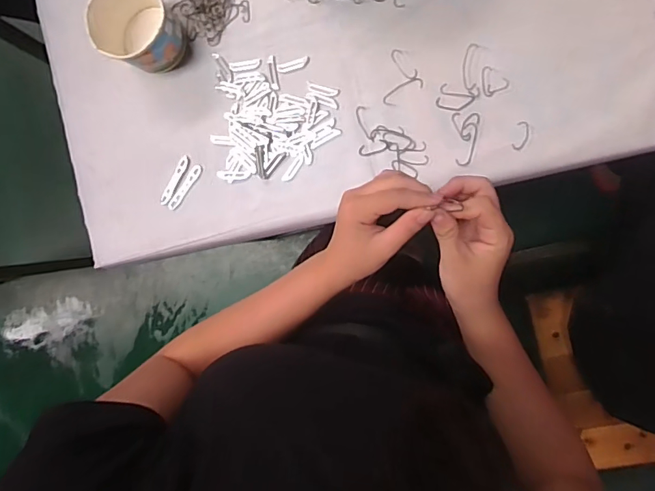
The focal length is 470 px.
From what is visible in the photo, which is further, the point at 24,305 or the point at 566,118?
the point at 24,305

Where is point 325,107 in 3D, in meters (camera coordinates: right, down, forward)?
(-0.003, -0.167, 0.567)

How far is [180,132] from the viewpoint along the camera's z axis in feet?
1.989

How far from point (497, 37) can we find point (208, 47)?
0.347 meters

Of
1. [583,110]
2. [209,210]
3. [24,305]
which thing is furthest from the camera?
[24,305]

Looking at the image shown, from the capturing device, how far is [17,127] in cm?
150.4

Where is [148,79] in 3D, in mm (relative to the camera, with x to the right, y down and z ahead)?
(-228, -211, 596)

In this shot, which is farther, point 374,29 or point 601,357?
point 601,357

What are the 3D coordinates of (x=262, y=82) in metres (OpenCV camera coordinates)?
(-0.080, -0.201, 0.577)

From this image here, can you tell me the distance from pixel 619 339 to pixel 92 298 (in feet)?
4.864

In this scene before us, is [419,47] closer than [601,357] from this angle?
Yes

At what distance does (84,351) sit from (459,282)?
154.3 centimetres

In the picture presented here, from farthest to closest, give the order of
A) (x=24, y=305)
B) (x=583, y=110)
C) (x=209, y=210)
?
(x=24, y=305)
(x=209, y=210)
(x=583, y=110)

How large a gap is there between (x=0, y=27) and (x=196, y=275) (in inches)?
31.51

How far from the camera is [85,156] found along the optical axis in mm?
622

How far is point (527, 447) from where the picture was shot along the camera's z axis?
408 millimetres

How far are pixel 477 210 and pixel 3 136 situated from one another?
1.630 meters

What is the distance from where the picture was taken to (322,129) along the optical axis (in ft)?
1.866

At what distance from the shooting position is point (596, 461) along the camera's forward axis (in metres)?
0.716

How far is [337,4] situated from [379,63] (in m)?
0.087

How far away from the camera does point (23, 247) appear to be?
160.4cm

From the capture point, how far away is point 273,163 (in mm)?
580

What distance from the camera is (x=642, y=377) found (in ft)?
1.865
